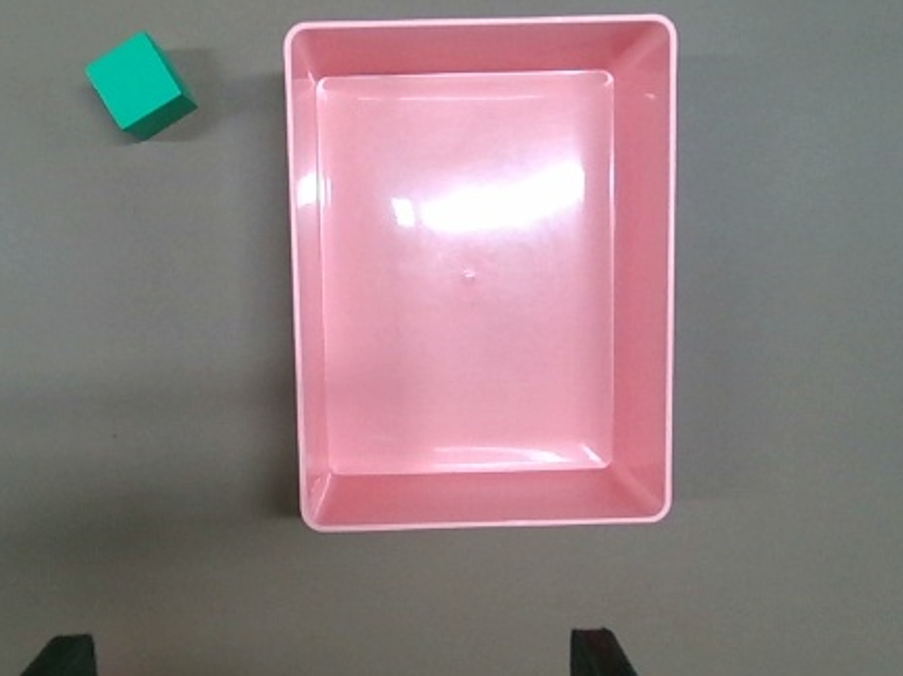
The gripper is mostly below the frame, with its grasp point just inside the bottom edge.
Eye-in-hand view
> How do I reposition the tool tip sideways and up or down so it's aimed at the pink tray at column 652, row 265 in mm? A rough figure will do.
191 mm to the right, then 73 mm up
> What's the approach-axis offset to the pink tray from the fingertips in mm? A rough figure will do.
383 mm
